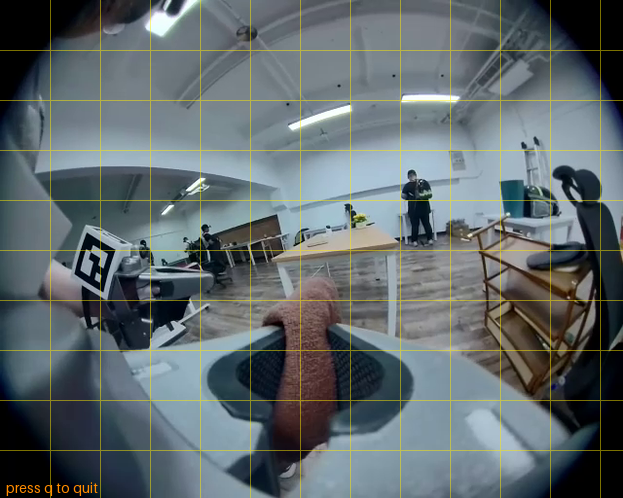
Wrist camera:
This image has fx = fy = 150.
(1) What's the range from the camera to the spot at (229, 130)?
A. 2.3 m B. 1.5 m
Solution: A
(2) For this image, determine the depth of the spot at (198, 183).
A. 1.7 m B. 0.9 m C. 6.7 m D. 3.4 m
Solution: D
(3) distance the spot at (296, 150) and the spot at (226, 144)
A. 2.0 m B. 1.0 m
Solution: A
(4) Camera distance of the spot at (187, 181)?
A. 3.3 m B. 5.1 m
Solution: A
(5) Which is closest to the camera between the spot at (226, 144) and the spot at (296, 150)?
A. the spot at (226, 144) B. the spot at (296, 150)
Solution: A
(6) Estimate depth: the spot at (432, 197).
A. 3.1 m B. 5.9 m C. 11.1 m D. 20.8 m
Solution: A
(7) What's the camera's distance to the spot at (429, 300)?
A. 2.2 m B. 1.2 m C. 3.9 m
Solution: B
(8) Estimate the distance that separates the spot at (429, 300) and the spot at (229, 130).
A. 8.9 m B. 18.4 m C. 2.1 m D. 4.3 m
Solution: D
